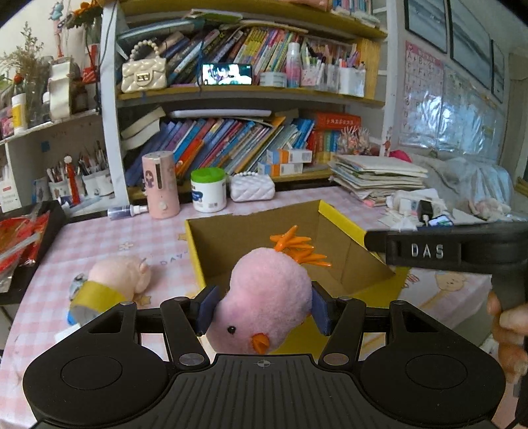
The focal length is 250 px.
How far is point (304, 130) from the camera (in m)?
0.818
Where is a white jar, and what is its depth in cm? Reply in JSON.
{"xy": [208, 182], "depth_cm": 59.2}
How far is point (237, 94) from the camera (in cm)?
67.7
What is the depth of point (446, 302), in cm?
35.3
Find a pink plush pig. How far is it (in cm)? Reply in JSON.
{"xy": [127, 274], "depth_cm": 32.8}
